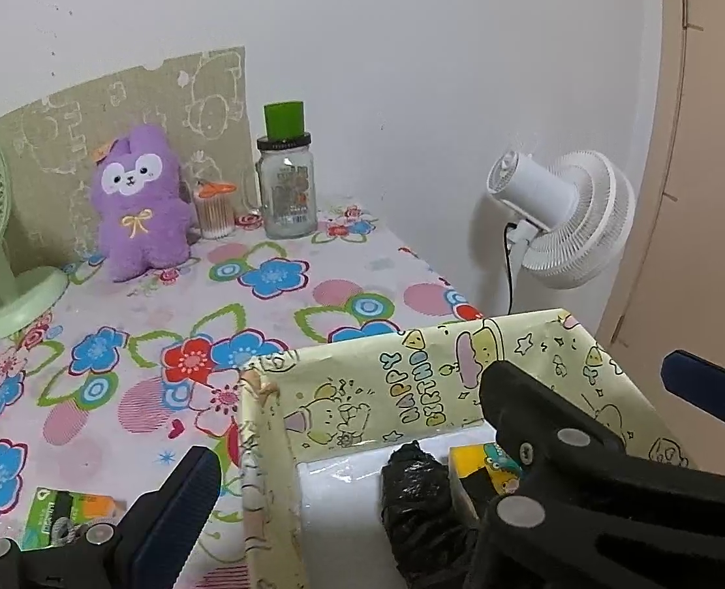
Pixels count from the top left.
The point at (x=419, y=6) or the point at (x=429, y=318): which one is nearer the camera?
The point at (x=429, y=318)
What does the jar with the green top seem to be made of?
Clear glass
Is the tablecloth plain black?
No, the tablecloth has a colorful floral pattern.
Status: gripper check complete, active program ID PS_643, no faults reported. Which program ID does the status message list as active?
PS_643
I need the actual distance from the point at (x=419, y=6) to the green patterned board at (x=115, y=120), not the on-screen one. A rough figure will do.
53 centimeters
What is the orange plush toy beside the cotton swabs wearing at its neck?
The plush is purple; it wears a yellow bow.
